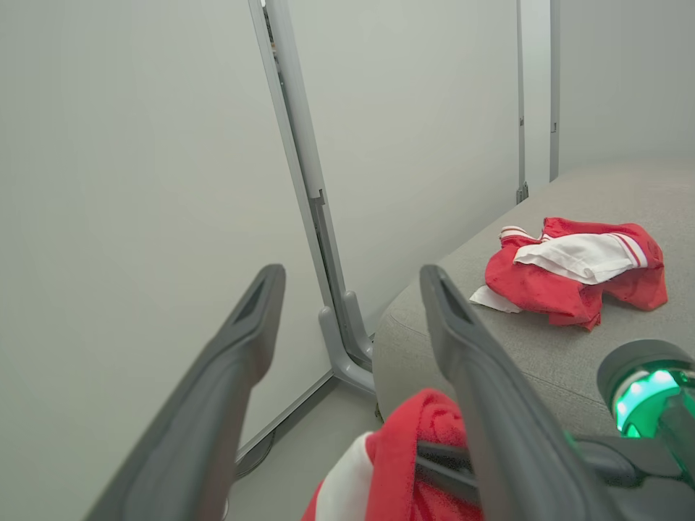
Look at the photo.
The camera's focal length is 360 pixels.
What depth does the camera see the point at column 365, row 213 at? 86.8 centimetres
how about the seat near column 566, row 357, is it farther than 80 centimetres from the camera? No
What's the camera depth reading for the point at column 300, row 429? 83.1 centimetres
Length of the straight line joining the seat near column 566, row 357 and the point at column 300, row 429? 62.9 centimetres
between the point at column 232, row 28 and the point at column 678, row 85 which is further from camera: The point at column 678, row 85
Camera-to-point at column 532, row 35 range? 112.8 centimetres
